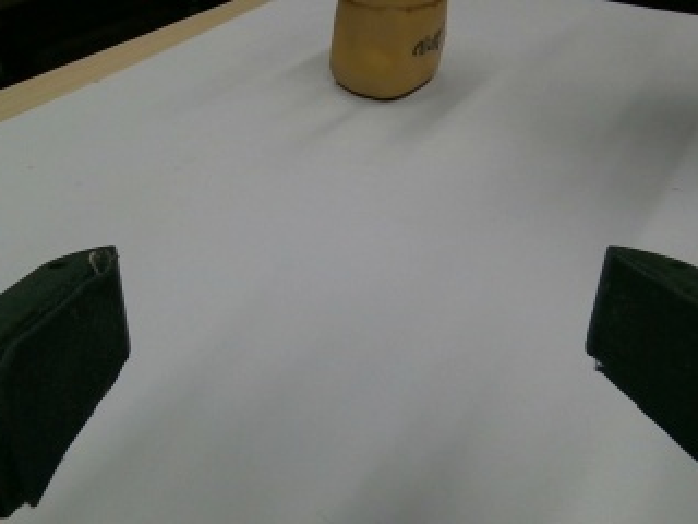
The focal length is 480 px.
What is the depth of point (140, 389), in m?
0.181
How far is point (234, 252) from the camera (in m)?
0.232
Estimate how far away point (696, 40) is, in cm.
39.2
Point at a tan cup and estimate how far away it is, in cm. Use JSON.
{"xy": [387, 38], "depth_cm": 29.9}
